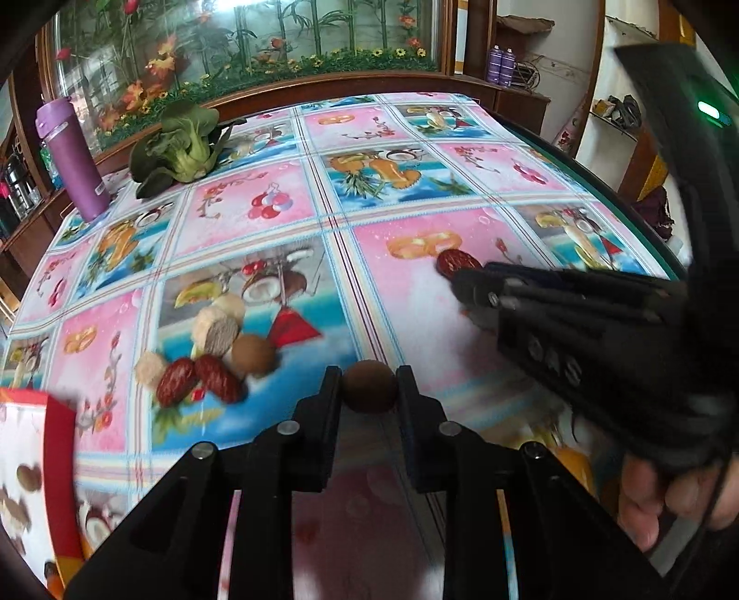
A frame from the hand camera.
measured distance the surface at column 309, row 293 to the surface at column 569, row 251:
8 inches
distance to the surface at column 593, row 201 minus distance to the surface at column 309, row 293:
3 inches
the surface at column 345, row 257 distance to camera:
7 inches
closer: the surface at column 156, row 303 or the surface at column 195, row 231:
the surface at column 156, row 303
